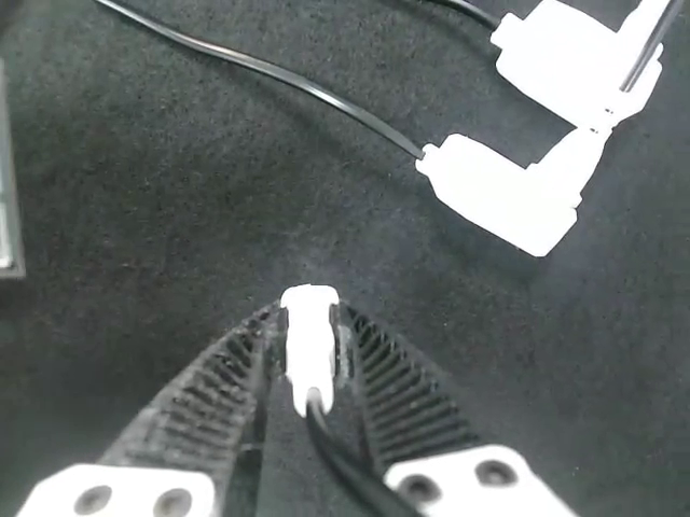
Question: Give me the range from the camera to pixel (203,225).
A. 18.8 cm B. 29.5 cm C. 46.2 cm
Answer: A.

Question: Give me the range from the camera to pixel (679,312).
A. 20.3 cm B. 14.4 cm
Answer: A.

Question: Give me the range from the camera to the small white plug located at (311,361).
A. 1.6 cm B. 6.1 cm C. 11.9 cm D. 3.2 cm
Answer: C.

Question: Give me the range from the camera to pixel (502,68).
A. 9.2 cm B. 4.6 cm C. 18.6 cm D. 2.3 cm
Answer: C.

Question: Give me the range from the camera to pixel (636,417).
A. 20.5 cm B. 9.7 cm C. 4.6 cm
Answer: A.

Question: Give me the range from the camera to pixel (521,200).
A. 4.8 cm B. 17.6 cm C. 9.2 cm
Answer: B.

